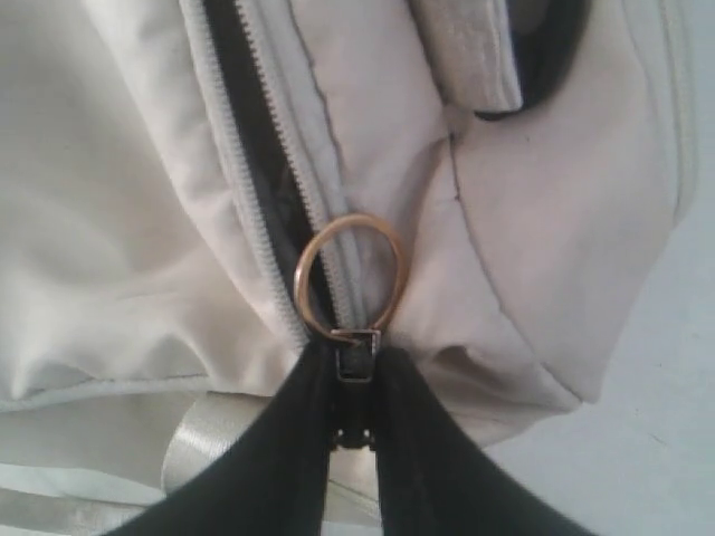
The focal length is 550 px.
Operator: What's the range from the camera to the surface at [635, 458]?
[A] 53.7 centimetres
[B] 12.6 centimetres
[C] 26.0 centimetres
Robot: C
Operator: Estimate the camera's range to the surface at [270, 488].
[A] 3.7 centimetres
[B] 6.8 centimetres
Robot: B
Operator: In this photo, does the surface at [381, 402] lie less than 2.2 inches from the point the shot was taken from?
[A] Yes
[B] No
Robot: B
